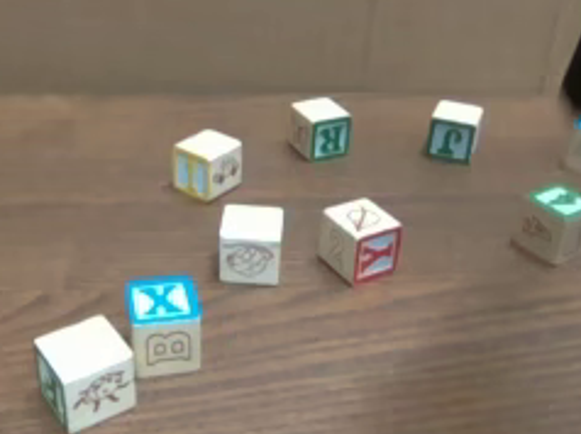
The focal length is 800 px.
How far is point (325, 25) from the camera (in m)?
0.604
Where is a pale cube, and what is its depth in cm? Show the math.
Position in the image: (250, 223)
Edges: (250, 206), (250, 284)
Size in the image = 284 - 206 = 78 px
Actual size: about 4.0 cm
Distance = focal length * actual size / size in the image = 800 * 4.0 / 78 = 41.0 cm
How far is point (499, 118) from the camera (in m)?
0.594
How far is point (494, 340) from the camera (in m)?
0.376
